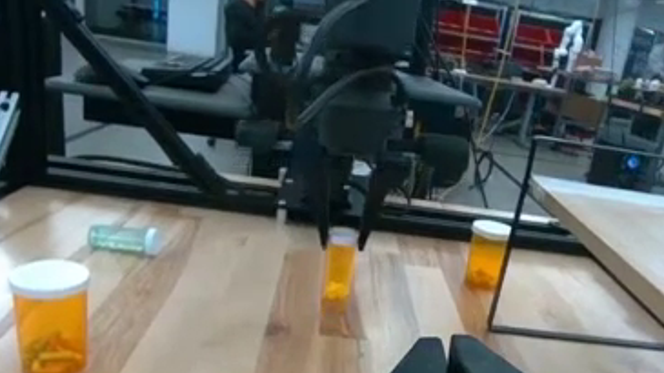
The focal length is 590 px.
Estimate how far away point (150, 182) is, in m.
0.737
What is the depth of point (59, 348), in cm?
37.1
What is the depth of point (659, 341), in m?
0.586
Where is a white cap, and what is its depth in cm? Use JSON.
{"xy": [46, 279], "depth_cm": 36.0}
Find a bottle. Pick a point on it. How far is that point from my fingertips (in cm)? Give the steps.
Where the fingertips would meet: at (448, 360), depth ≈ 10.9 cm
Bottle: at (119, 239), depth ≈ 57.9 cm
Ahead = object depth - fingertip depth = 57.9 - 10.9 = 47.0 cm
Right of the fingertips ≈ -28.1 cm
Down from the fingertips ≈ -4.0 cm
Straight-line distance = √(ahead² + right² + down²) = √(47.0² + (-28.1)² + (-4.0)²) = 54.9 cm
